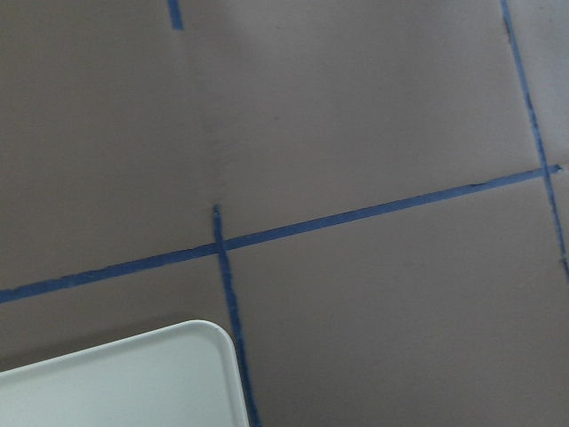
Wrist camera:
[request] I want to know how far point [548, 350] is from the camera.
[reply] Looks like 477 mm.
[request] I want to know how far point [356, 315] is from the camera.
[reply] Looks like 410 mm.
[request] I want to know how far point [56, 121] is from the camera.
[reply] Looks like 346 mm.
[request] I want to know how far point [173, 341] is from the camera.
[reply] Looks like 355 mm.
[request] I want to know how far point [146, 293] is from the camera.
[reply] Looks like 355 mm.
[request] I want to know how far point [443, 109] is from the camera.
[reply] Looks like 465 mm.
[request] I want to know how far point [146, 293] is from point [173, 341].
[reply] Somewhere around 48 mm.
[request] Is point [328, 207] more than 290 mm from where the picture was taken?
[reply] yes
